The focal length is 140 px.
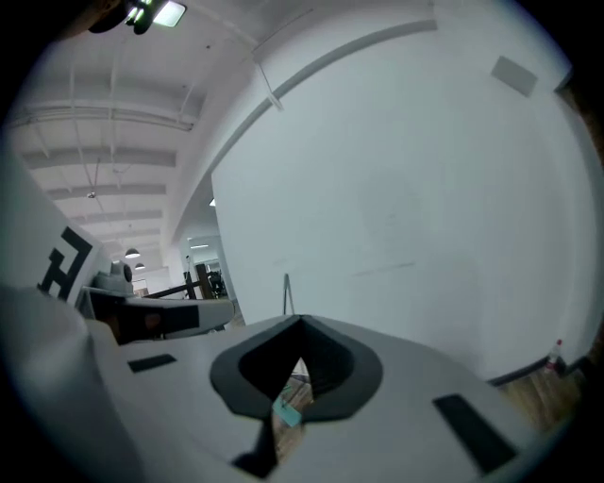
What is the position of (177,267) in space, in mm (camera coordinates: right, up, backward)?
(-3820, -767, -3534)

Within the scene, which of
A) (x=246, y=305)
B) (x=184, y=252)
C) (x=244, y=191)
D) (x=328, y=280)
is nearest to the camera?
(x=328, y=280)

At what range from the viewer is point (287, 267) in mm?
843

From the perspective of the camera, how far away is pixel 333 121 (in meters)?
0.58

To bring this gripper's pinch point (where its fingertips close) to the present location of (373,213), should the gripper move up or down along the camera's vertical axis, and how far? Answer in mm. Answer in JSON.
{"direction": "up", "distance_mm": 174}

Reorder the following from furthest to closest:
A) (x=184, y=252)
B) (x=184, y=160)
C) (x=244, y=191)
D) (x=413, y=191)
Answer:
(x=184, y=252) → (x=184, y=160) → (x=244, y=191) → (x=413, y=191)

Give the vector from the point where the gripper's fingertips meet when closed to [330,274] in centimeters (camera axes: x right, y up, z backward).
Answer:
(14.9, -11.0, -58.9)

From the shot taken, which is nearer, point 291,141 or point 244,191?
point 291,141

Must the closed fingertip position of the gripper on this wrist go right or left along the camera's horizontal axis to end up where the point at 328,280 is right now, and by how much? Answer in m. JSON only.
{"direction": "right", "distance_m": 0.141}

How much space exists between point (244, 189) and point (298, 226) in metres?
0.56

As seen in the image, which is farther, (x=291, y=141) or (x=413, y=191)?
(x=291, y=141)

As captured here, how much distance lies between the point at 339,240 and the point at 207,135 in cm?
186.2

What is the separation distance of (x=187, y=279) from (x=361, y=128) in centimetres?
392.6

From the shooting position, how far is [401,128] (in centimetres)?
43.5

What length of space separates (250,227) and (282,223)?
30.8 cm

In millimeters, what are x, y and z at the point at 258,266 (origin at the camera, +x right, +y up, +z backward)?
(-318, -173, -992)

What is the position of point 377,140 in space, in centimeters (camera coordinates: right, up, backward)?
(32.4, 44.5, -50.0)

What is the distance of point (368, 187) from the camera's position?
1.820 ft

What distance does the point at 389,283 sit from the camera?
1.791ft

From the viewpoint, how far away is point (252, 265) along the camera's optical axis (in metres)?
1.03

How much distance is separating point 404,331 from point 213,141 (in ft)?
6.79

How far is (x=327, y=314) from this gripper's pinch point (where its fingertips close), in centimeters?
72.3

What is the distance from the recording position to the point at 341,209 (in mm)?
633

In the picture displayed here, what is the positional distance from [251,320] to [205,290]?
138.3cm

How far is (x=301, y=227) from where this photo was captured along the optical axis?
2.487 ft

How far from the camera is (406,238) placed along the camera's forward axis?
1.631 feet

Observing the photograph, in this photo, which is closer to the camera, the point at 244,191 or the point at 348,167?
the point at 348,167
